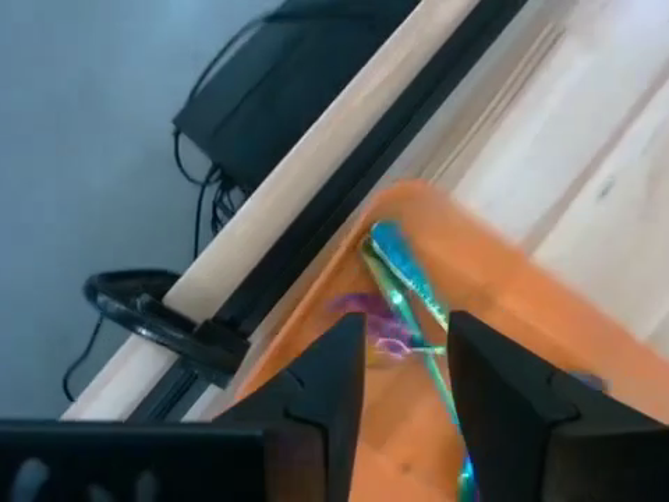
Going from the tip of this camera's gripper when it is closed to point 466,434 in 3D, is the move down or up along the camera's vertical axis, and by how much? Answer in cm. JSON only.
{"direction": "down", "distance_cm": 1.7}

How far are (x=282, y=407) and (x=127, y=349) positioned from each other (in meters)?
0.209

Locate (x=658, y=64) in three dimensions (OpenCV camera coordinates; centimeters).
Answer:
(19.6, -11.3, 25.7)

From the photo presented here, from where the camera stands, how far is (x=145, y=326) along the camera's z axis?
209 mm

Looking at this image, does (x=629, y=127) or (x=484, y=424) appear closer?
(x=484, y=424)

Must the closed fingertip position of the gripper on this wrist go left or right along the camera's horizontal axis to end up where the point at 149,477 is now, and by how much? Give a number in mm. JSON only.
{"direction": "left", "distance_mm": 33}

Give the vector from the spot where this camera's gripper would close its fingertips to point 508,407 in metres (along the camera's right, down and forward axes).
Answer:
(0.008, 0.005, -0.039)

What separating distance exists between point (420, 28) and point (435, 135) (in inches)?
2.30

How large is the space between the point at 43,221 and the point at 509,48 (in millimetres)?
1164

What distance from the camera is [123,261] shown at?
111.1cm

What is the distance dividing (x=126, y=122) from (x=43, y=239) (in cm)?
33.6

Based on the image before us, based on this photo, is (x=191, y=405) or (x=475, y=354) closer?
(x=475, y=354)

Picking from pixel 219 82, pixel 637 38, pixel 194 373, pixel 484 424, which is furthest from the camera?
pixel 219 82

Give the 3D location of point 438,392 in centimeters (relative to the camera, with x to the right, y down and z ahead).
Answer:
(5.8, 7.9, 24.6)

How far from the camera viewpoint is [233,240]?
24.3 centimetres

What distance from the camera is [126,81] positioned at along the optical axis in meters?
1.131

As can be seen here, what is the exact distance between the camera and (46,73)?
112.4cm

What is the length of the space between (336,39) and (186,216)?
2.336 feet

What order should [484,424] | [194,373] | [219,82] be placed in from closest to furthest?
[484,424]
[194,373]
[219,82]

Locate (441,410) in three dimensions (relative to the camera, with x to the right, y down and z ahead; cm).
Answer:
(5.9, 8.9, 24.6)

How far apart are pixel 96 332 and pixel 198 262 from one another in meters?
1.000

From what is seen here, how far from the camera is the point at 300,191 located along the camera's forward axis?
0.242 m

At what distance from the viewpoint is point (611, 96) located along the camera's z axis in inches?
10.03

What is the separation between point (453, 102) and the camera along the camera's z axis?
0.823ft

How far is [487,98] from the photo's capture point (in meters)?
0.252

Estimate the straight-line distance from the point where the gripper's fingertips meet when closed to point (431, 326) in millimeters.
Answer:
141
